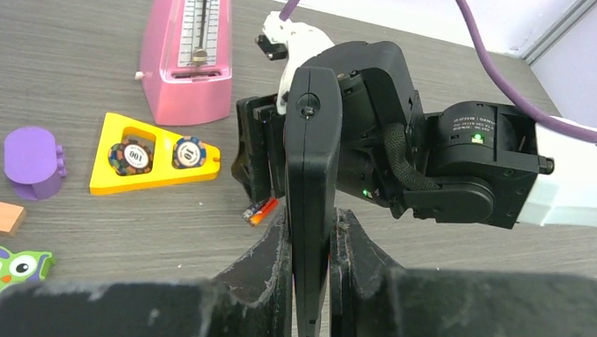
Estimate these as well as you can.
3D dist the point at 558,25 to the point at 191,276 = 39.0in
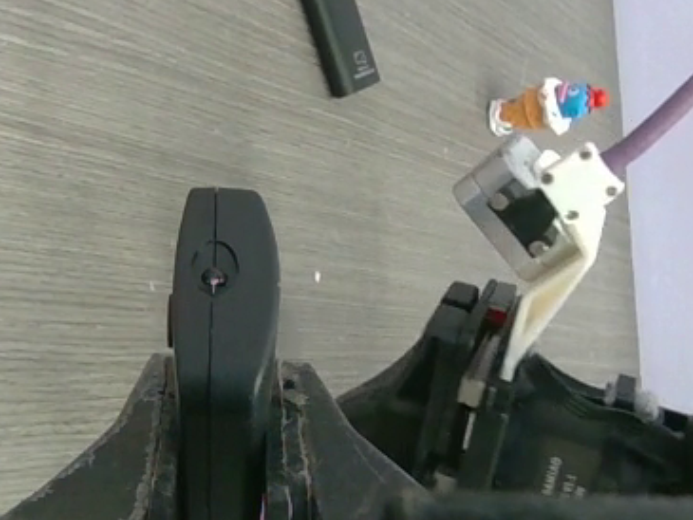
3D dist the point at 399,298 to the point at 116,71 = 9.0in
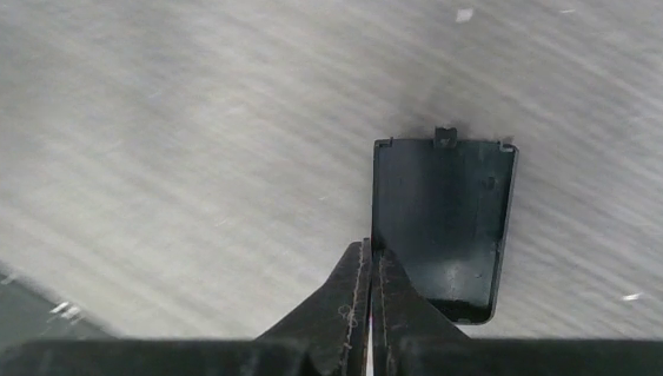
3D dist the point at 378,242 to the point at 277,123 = 1.9in
